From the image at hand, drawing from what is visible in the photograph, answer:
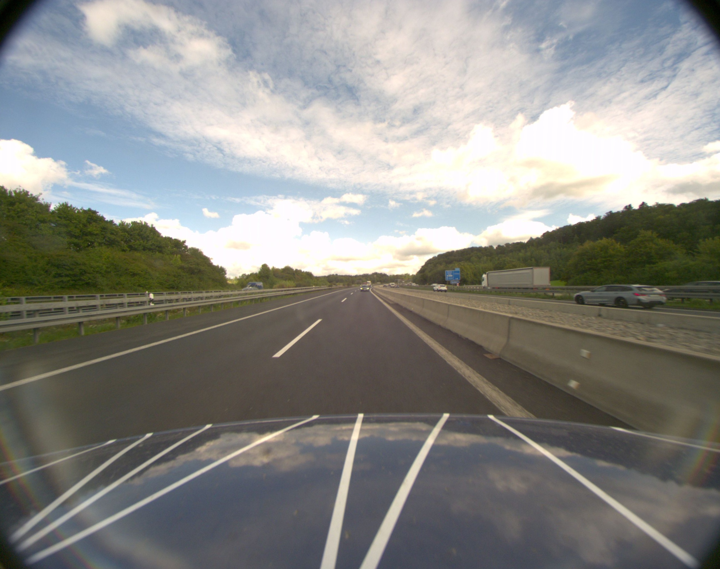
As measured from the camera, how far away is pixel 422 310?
39.3 ft

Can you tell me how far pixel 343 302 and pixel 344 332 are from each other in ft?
47.2

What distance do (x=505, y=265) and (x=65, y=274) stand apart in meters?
88.3

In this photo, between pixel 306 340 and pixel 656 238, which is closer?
pixel 306 340

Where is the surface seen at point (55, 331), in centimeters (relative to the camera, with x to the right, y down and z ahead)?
(-1181, 168, 975)

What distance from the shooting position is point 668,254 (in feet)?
112

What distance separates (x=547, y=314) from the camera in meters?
7.29

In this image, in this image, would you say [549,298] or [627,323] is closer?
[627,323]

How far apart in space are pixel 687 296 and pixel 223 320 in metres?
22.9

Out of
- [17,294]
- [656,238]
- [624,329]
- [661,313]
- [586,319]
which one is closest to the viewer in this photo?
[624,329]

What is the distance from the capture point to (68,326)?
8515 millimetres

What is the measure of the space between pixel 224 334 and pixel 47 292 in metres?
30.7

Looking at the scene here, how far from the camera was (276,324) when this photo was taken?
11.0 meters

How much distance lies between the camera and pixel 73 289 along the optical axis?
27.7 meters

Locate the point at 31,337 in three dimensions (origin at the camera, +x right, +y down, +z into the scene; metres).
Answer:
(-11.91, 1.80, 9.13)

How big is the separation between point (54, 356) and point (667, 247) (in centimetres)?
5805

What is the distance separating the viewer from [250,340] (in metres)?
7.98

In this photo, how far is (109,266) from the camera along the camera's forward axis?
32.2 m

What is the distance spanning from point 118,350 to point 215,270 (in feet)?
166

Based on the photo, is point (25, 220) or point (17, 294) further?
point (25, 220)

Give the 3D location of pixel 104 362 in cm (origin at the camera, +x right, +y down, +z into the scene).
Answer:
(-601, 175, 590)

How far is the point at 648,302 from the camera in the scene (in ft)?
45.8

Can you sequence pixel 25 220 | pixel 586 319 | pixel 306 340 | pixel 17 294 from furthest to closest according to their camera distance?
1. pixel 25 220
2. pixel 17 294
3. pixel 306 340
4. pixel 586 319
